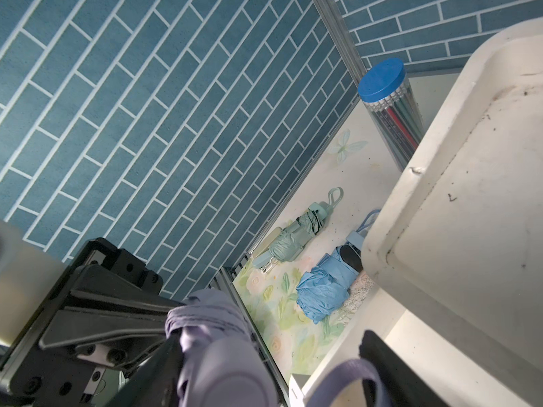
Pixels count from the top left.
So how far away from us is the blue umbrella @ (324, 289) in this picture in millimetres? Answer in JSON. Answer: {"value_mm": 424}
Which sits further from the lens, the spot at (422, 70) or the spot at (426, 161)? Answer in JSON. Answer: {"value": "spot at (422, 70)"}
Figure out whether the spot at (144, 160) or the spot at (519, 188) is nearer the camera. Answer in JSON. Answer: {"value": "spot at (519, 188)"}
